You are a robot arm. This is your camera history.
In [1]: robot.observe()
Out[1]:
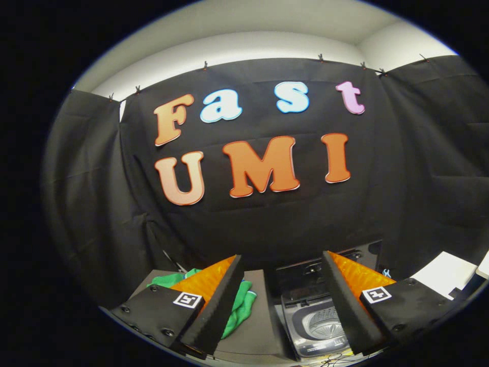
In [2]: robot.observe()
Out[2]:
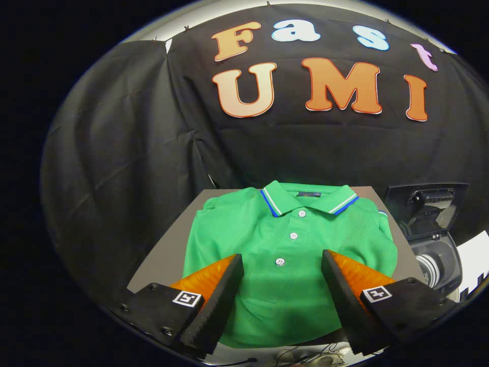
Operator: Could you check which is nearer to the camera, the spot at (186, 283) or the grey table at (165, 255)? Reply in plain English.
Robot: Going with the spot at (186, 283).
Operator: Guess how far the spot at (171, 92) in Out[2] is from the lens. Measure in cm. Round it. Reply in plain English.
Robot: The depth is 69cm.
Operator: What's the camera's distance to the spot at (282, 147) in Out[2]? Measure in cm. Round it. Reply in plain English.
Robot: 82cm, roughly.
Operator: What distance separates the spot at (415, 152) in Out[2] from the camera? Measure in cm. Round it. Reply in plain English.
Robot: The spot at (415, 152) in Out[2] sits about 53cm away.
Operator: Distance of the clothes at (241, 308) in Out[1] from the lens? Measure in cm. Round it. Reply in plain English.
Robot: It's 25cm away.
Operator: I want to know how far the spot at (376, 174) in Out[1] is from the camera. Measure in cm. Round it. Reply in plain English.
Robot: Close to 81cm.
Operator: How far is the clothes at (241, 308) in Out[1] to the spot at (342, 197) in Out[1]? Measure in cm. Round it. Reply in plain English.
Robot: They're about 87cm apart.
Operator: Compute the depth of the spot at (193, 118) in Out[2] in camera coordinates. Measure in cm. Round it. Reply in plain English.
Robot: The depth is 85cm.
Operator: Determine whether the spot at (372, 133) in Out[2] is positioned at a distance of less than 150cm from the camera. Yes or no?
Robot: yes
